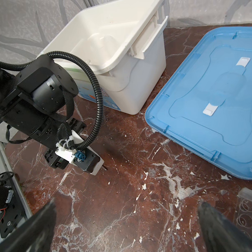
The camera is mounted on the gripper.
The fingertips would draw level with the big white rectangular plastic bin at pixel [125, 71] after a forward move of twenty-three centimetres.
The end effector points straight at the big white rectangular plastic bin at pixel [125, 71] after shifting zero centimetres to the right and five centimetres up.
